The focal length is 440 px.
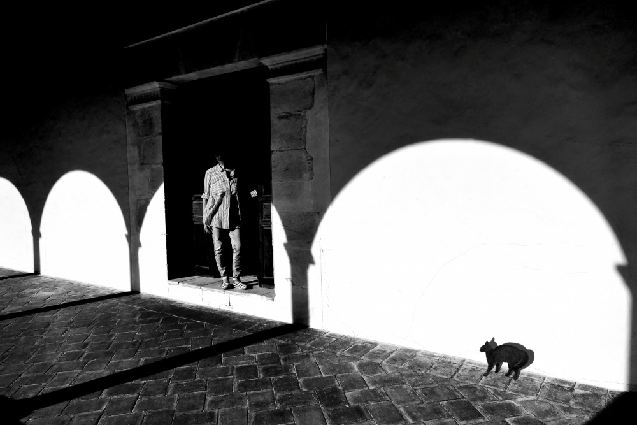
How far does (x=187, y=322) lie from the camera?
15.2 feet

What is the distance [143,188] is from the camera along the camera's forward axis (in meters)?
5.77

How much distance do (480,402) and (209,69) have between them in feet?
14.0

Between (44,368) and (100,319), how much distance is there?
4.09ft

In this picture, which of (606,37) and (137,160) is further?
(137,160)

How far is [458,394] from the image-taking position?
2.97 metres

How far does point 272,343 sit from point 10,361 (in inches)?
87.5

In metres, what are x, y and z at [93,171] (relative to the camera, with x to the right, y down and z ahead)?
(-3.23, -0.59, 6.25)

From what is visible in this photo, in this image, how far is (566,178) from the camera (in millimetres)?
3102

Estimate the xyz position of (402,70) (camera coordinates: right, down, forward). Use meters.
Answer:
(0.71, -1.21, 3.70)

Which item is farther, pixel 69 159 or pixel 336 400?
pixel 69 159

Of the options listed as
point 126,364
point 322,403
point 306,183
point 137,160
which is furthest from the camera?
point 137,160

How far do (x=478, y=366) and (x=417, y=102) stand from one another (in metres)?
2.18

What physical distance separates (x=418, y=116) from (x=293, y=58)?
1474 millimetres

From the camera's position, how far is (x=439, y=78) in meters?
3.53

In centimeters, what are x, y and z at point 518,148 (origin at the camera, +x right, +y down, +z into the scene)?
(149, -48, 325)

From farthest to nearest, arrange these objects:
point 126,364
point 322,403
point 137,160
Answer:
point 137,160, point 126,364, point 322,403

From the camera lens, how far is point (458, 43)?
343cm

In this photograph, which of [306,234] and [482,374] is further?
[306,234]

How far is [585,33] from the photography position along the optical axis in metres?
2.99

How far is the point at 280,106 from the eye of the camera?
445 cm

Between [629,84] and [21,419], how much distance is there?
4517mm

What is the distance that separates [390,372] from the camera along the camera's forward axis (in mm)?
3338
